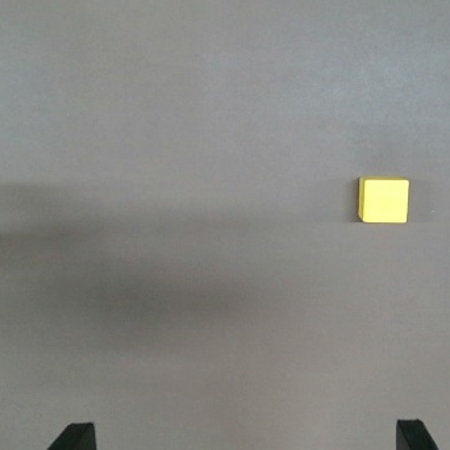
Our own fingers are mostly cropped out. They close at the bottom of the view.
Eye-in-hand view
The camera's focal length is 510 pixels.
hmm, the block... left of my hand or right?
Answer:
Going by the photo, right.
How far should I advance the hand so its fingertips are level with the block?
Answer:
The block is 42.3 centimeters ahead.
